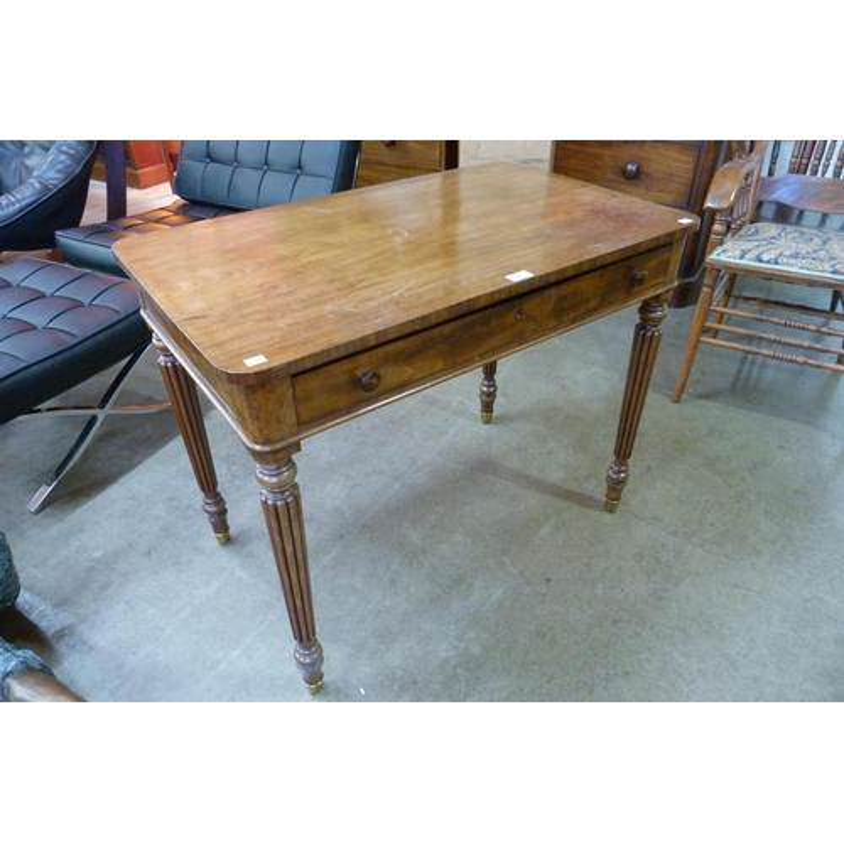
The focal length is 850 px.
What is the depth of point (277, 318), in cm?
132.0
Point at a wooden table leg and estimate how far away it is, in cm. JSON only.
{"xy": [291, 556], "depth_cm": 145.0}
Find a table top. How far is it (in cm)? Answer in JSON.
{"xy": [384, 260], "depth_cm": 149.8}
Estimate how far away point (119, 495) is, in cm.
218.1
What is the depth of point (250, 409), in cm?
123.9
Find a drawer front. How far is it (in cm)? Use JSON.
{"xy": [471, 338], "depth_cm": 142.2}
